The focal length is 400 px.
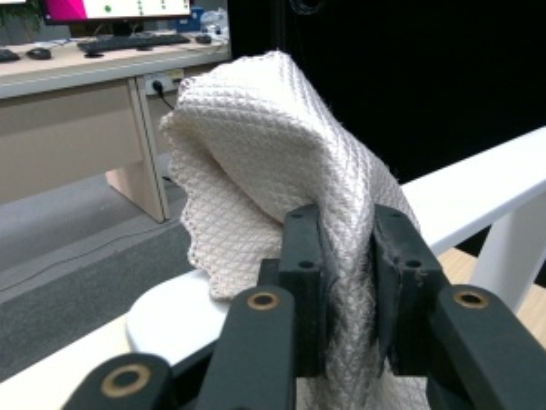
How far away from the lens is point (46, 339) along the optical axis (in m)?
1.329

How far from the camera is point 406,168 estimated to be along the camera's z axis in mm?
1342

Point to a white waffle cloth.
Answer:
[290,164]

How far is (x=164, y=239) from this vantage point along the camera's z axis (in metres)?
1.774

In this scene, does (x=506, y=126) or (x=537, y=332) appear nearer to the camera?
(x=537, y=332)

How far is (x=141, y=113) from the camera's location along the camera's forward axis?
1617mm

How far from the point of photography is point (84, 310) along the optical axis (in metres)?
1.428

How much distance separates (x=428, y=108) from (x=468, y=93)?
0.132m

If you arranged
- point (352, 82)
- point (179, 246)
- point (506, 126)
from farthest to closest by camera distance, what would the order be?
point (179, 246)
point (352, 82)
point (506, 126)

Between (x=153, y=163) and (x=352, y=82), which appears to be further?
(x=153, y=163)

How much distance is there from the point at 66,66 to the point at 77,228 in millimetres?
779

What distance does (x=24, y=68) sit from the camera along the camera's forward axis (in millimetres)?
1353

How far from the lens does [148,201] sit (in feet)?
6.200

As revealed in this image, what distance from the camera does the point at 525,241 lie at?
253 mm

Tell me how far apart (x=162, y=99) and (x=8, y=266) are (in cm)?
90.4

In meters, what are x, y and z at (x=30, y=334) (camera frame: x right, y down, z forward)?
(-0.786, 0.422, 1.353)

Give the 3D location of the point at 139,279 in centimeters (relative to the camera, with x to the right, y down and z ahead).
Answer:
(-50.5, 28.5, 155.5)

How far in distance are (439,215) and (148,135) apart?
65.31 inches
